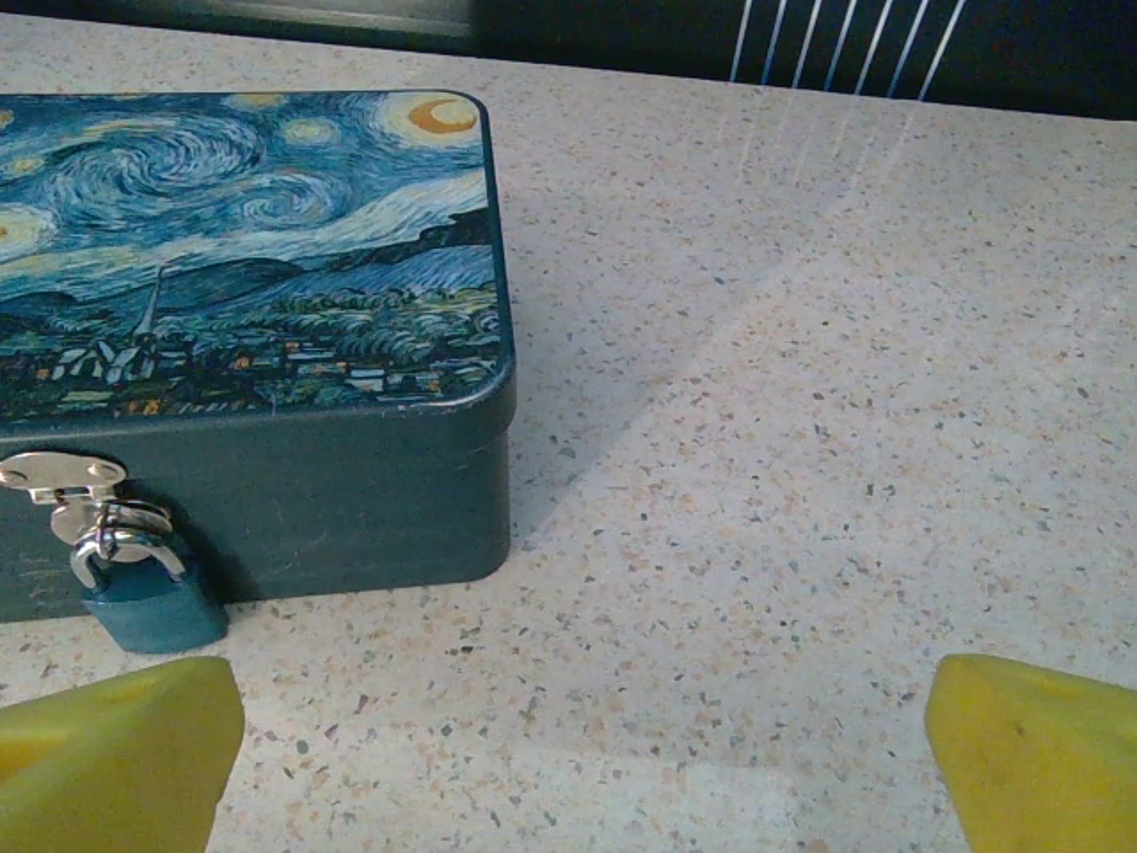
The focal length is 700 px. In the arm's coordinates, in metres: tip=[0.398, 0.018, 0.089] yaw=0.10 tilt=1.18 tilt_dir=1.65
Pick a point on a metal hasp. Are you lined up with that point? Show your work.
Metal hasp: at (63, 480)
Spot straight below the gripper: (556, 828)
Gap right in the picture: about -0.096 m
Gap up in the picture: about 0.043 m
Picture right, in the arm's axes = (cos(yaw), sin(yaw)) = (cos(0.10), sin(0.10)) = (0.995, 0.100)
Picture up, in the arm's axes = (-sin(yaw), cos(yaw)) = (-0.100, 0.995)
Move = gap right * picture right + gap up * picture up = -0.096 * (0.995, 0.100) + 0.043 * (-0.100, 0.995) = (-0.100, 0.033) m
Goal = tip + move = (0.398, 0.018) + (-0.100, 0.033) = (0.298, 0.051) m
Length of the move = sqrt((-0.100)^2 + 0.033^2) = 0.105 m
Lined up (within 0.02 m)? 0.105 >= 0.02, so no
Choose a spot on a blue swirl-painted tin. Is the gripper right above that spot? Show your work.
Blue swirl-painted tin: at (249, 267)
Spot straight below the gripper: (556, 828)
Gap right in the picture: about -0.072 m
Gap up in the picture: about 0.092 m
Picture right, in the arm's axes = (cos(yaw), sin(yaw)) = (cos(0.10), sin(0.10)) = (0.995, 0.100)
Picture up, in the arm's axes = (-sin(yaw), cos(yaw)) = (-0.100, 0.995)
Move = gap right * picture right + gap up * picture up = -0.072 * (0.995, 0.100) + 0.092 * (-0.100, 0.995) = (-0.081, 0.084) m
Goal = tip + move = (0.398, 0.018) + (-0.081, 0.084) = (0.317, 0.102) m
Length of the move = sqrt((-0.081)^2 + 0.084^2) = 0.117 m
Lined up (within 0.02 m)? 0.117 >= 0.02, so no
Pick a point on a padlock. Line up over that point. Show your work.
Padlock: at (150, 601)
Spot straight below the gripper: (556, 828)
Gap right in the picture: about -0.094 m
Gap up in the picture: about 0.039 m
Picture right, in the arm's axes = (cos(yaw), sin(yaw)) = (cos(0.10), sin(0.10)) = (0.995, 0.100)
Picture up, in the arm's axes = (-sin(yaw), cos(yaw)) = (-0.100, 0.995)
Move = gap right * picture right + gap up * picture up = -0.094 * (0.995, 0.100) + 0.039 * (-0.100, 0.995) = (-0.097, 0.029) m
Goal = tip + move = (0.398, 0.018) + (-0.097, 0.029) = (0.301, 0.047) m
Length of the move = sqrt((-0.097)^2 + 0.029^2) = 0.101 m
Lined up to begin with (within 0.02 m)? 0.101 >= 0.02, so no
